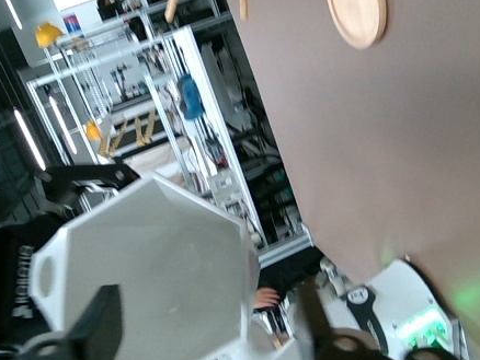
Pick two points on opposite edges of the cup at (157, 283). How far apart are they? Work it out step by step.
Real size ≈ 9.2 cm
Edge pixels: (79, 216), (237, 352)
Size in the image = √((237 - 79)² + (352 - 216)²) = 208 px
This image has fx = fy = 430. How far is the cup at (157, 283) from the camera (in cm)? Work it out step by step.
Depth = focal length · real size / size in the image = 430 · 9.2 / 208 = 19.0 cm
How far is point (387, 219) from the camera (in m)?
0.811
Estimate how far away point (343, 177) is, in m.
0.935
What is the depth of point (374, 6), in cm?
56.8
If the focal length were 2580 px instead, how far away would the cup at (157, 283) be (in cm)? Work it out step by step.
Depth = focal length · real size / size in the image = 2580 · 9.2 / 208 = 114.1 cm
